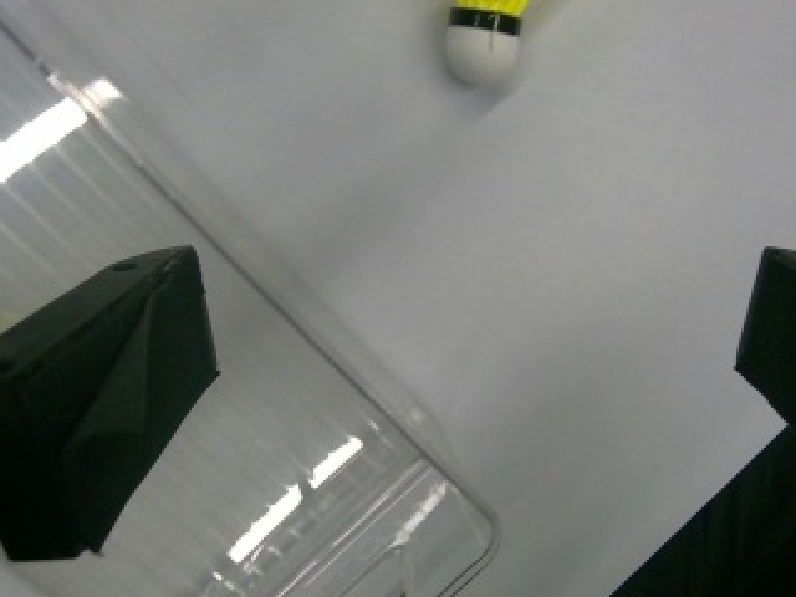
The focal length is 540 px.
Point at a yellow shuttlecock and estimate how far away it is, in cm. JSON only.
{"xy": [483, 31], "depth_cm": 18.3}
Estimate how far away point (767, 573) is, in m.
0.279
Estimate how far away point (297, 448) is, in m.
0.213
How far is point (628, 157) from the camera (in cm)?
22.7
